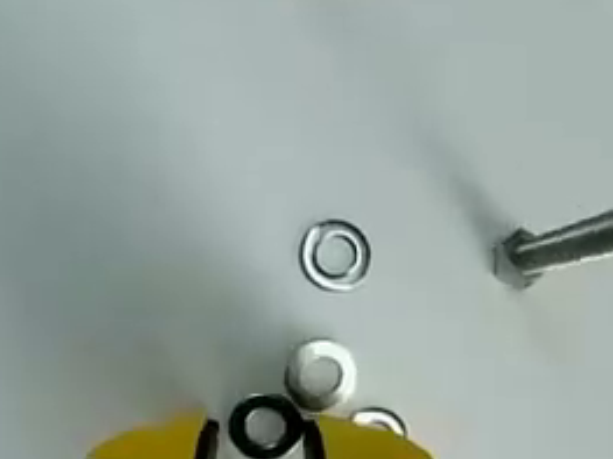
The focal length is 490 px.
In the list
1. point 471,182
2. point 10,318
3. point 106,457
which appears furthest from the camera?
point 471,182

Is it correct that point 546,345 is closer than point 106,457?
No

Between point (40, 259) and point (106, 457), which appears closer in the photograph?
point (106, 457)

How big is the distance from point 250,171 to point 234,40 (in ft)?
0.141

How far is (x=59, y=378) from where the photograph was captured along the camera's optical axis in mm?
121

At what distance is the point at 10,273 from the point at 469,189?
13.8 cm

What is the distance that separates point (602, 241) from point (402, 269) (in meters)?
0.058

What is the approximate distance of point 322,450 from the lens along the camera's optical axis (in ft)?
0.302

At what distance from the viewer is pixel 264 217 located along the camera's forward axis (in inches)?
5.29

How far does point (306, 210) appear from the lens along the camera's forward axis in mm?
136

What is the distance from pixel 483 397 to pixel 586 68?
0.123 metres

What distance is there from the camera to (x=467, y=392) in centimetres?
13.3

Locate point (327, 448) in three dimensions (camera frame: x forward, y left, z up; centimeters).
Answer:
(9.2, -0.5, -4.4)

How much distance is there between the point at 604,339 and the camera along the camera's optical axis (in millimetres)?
141

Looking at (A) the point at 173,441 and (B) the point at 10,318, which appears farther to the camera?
(B) the point at 10,318

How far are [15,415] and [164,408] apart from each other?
0.046 m

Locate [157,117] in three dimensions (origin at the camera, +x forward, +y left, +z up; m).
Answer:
(0.136, 0.043, 0.033)

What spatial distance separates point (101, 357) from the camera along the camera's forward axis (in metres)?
0.123

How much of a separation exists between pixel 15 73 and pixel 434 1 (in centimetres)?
14.4

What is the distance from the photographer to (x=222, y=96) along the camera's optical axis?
13.9cm

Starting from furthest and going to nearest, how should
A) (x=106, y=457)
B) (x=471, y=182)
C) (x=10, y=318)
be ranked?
1. (x=471, y=182)
2. (x=10, y=318)
3. (x=106, y=457)

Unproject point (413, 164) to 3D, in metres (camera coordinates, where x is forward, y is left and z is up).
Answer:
(0.142, -0.032, 0.019)

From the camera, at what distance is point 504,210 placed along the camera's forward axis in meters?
0.143
